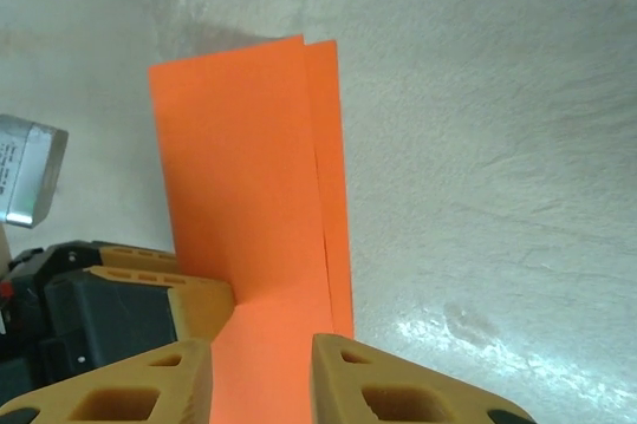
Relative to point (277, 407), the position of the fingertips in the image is higher.
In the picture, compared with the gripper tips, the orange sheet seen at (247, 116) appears higher.
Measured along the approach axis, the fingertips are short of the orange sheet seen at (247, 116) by 11.7 centimetres.
